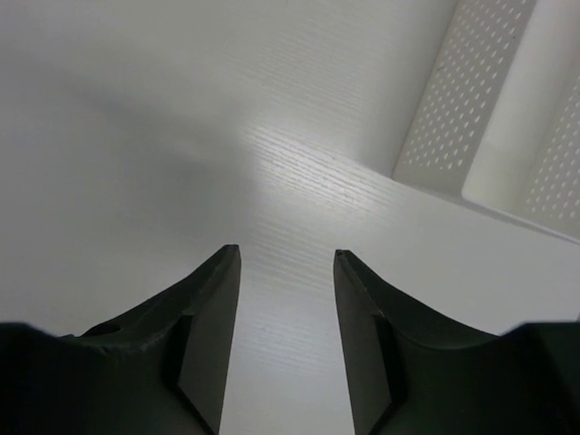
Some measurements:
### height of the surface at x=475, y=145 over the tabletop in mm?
93

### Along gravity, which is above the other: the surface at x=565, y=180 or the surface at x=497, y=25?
surface at x=497, y=25

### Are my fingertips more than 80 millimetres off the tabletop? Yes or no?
yes

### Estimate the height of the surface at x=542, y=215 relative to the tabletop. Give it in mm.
30

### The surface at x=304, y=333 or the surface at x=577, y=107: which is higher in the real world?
surface at x=577, y=107

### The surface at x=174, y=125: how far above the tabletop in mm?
0

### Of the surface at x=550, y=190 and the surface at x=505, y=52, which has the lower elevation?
surface at x=550, y=190

